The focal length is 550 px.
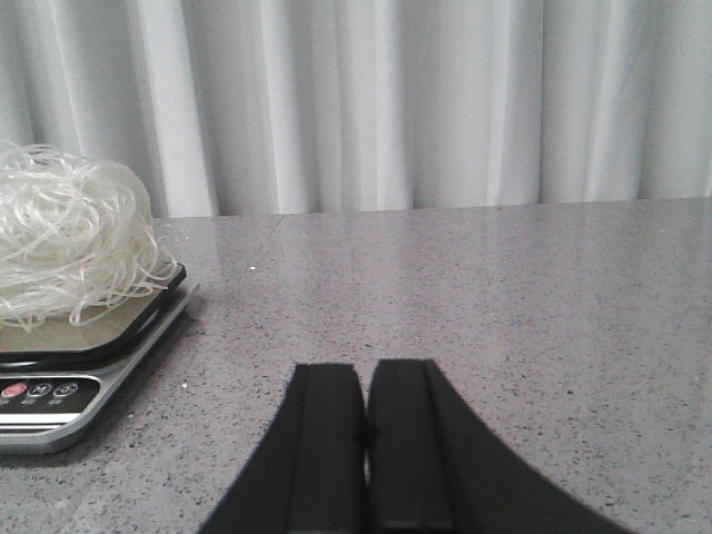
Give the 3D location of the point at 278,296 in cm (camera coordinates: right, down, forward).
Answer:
(-6.3, 3.6, 46.5)

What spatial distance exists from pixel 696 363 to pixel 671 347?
0.071 feet

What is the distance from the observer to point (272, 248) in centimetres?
58.6

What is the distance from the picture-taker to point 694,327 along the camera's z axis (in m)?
0.387

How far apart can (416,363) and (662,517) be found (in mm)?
195

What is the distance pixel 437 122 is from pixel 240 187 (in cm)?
27.6

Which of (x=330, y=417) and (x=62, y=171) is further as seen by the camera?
(x=62, y=171)

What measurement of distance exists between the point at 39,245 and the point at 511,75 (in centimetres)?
53.5

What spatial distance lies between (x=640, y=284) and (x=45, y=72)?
72.2 centimetres

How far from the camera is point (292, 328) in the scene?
40.9 centimetres

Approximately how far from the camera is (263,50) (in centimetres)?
67.4

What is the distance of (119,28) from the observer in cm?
68.8

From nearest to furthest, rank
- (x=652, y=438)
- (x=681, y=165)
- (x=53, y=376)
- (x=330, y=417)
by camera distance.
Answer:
(x=330, y=417)
(x=652, y=438)
(x=53, y=376)
(x=681, y=165)

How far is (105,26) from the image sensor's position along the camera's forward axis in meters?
0.681

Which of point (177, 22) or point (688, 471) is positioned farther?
point (177, 22)

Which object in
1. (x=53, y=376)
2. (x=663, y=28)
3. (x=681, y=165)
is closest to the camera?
(x=53, y=376)

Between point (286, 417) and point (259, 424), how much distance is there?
229 mm

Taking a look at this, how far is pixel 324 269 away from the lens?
0.520 metres

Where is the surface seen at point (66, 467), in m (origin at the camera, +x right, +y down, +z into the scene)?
(-0.143, 0.107, 0.277)

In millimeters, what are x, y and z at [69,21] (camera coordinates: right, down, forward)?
(-335, -275, 655)

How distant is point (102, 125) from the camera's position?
0.711m

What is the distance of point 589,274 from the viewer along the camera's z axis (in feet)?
1.590

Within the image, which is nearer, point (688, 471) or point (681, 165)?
point (688, 471)
